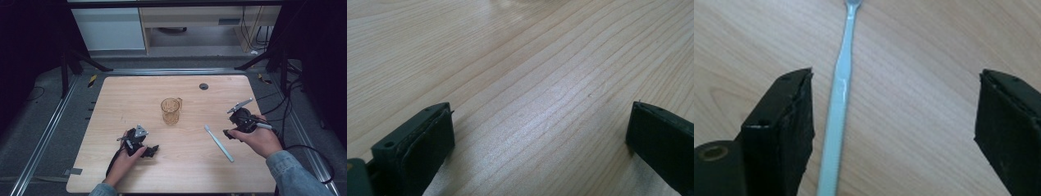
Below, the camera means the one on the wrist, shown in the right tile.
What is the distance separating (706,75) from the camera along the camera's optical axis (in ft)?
0.732

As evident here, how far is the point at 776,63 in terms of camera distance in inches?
9.01

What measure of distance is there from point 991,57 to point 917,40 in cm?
6.1

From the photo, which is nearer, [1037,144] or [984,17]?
[1037,144]

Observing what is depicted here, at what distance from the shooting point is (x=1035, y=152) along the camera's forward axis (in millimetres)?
72

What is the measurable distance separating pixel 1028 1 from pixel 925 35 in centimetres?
9.2

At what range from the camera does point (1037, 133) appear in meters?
0.071

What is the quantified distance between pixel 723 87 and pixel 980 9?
203mm

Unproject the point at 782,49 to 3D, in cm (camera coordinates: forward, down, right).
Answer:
(23.0, -3.6, -6.2)

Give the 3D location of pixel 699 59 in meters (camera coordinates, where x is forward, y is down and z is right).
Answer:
(0.223, -0.028, -0.119)

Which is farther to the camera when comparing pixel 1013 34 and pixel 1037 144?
pixel 1013 34

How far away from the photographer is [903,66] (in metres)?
0.239

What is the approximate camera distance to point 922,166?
0.234 m

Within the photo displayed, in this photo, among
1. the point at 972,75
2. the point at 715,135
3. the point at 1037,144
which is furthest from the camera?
the point at 972,75

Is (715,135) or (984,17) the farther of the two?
(984,17)

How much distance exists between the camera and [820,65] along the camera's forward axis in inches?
9.15

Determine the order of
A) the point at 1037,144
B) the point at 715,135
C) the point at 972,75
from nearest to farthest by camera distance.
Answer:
the point at 1037,144 < the point at 715,135 < the point at 972,75

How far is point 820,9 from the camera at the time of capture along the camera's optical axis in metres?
0.236

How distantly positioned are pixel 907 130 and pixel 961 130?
4.1 centimetres

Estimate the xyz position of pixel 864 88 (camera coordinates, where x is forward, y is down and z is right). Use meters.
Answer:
(0.234, -0.007, -0.002)

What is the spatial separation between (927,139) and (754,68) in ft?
0.444

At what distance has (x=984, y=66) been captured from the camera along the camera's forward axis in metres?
0.245

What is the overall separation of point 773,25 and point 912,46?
10.5 cm
